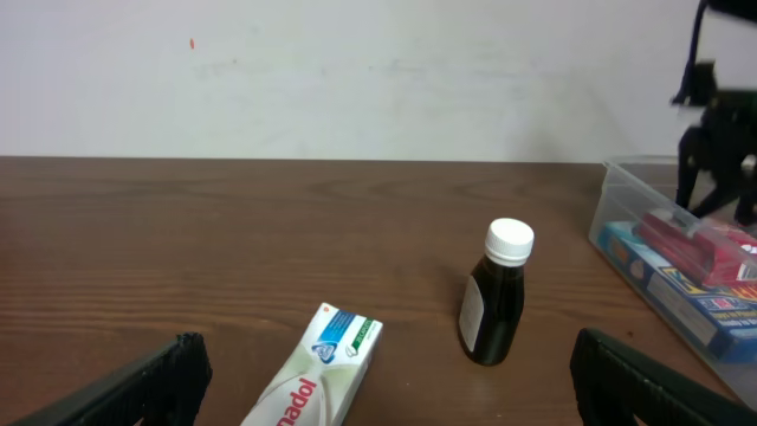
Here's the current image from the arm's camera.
For the container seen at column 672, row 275, what's the left/right correction for the gripper?
Answer: right: 10.0 inches
Distance from the jaw tips to the container along the approach axis?
Answer: 8.1 inches
